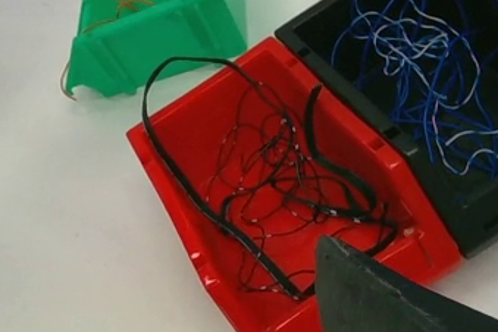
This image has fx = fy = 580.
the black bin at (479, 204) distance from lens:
29.6 centimeters
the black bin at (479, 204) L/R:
Right
